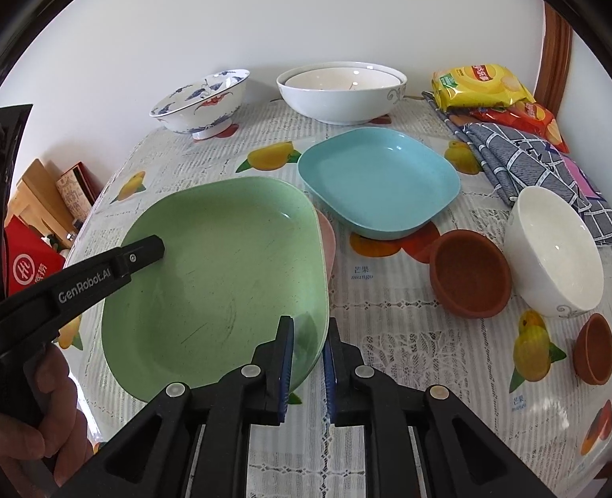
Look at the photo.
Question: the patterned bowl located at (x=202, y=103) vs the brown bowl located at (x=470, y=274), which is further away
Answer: The patterned bowl.

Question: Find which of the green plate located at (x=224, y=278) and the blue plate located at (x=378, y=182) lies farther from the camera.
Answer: The blue plate.

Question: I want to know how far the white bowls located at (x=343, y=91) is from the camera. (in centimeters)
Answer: About 24.1 centimeters.

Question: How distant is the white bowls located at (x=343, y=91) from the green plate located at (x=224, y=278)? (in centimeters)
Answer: About 24.1 centimeters.

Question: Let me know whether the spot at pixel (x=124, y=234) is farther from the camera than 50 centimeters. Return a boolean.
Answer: False

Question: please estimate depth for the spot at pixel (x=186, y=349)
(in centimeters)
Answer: About 13.4 centimeters.

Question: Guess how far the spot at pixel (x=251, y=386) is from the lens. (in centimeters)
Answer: About 6.7 centimeters.

